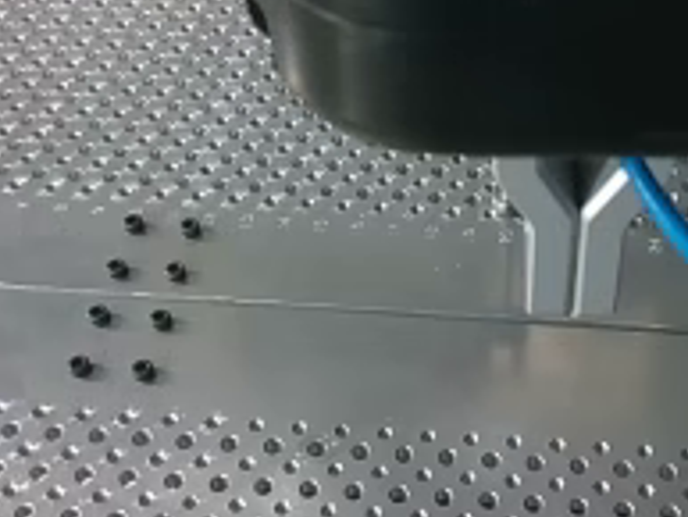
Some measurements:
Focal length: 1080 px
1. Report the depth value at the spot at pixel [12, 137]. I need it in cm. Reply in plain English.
The estimated depth of the spot at pixel [12, 137] from the camera is 64.9 cm.
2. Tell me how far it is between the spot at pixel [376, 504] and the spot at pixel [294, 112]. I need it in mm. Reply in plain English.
The spot at pixel [376, 504] and the spot at pixel [294, 112] are 259 mm apart.
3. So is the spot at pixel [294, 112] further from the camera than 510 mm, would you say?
yes
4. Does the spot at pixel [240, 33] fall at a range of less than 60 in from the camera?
yes
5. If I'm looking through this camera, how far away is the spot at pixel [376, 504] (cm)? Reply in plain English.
Measured from the camera, the spot at pixel [376, 504] is 48.1 cm away.
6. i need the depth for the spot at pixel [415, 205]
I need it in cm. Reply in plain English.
In camera coordinates, the spot at pixel [415, 205] has a depth of 59.2 cm.
